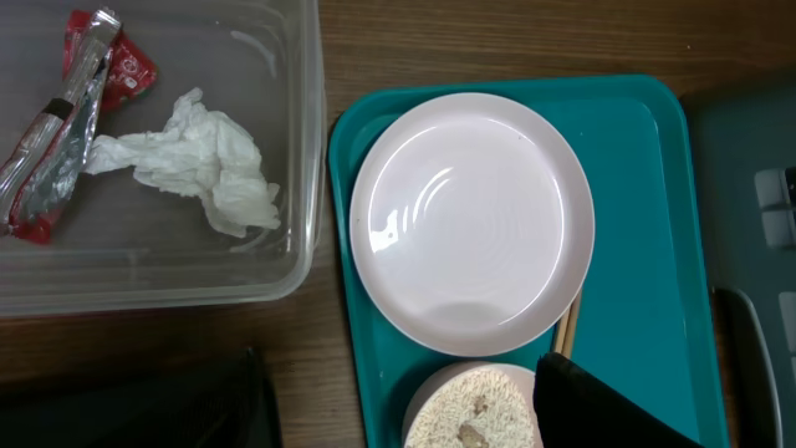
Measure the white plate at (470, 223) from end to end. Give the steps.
Real size ≈ 18.5 cm
Edges: (472, 93), (472, 355)
Size in pixels = 355 − 93 = 262 px
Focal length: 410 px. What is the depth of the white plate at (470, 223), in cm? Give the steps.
Depth = focal length × real size / size in pixels = 410 × 18.5 / 262 = 29.0 cm
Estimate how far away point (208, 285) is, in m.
0.257
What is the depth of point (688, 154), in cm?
34.3
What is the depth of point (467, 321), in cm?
29.6
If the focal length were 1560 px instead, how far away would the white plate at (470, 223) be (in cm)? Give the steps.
Depth = focal length × real size / size in pixels = 1560 × 18.5 / 262 = 110.2 cm
